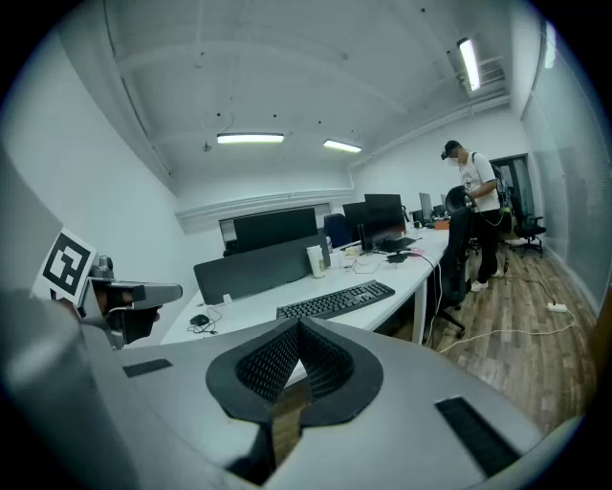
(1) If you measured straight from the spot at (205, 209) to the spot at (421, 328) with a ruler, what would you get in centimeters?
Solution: 406
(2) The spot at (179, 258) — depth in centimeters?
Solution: 242
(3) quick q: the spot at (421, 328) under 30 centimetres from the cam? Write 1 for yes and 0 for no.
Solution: 0
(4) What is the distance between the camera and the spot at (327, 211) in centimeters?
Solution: 464
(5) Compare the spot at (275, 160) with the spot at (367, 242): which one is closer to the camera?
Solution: spot at (367, 242)
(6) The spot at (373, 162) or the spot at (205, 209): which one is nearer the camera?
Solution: spot at (205, 209)
